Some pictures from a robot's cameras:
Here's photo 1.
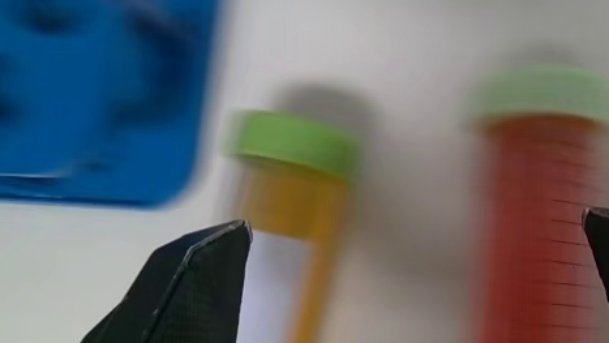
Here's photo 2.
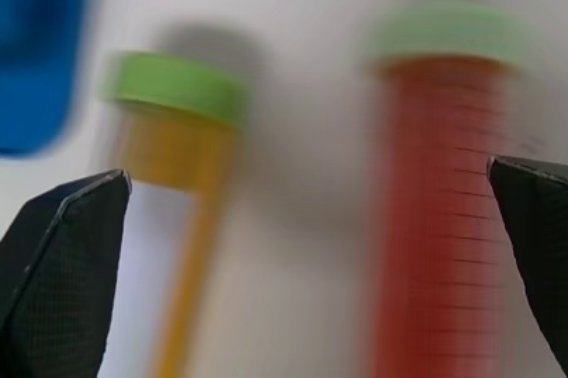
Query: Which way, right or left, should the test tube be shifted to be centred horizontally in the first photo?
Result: left
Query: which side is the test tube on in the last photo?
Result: right
